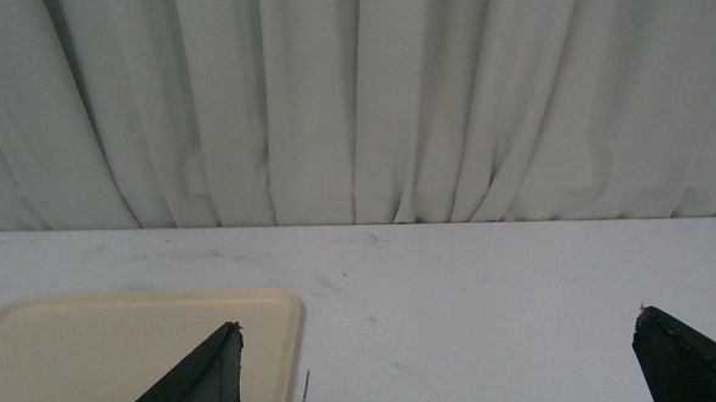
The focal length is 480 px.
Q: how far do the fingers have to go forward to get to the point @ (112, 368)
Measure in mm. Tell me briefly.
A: Approximately 224 mm.
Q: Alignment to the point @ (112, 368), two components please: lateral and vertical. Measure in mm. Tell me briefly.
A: 247 mm left and 261 mm down, then it's aligned.
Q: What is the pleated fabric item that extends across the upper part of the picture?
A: A light grey curtain.
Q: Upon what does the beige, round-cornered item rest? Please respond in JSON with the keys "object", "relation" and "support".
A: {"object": "beige round-cornered item", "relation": "on", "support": "white tabletop"}
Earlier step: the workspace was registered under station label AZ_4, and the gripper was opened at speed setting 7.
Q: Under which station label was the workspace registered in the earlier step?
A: The workspace was registered under station label AZ_4.
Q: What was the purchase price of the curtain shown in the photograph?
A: Cannot be determined from the photo.
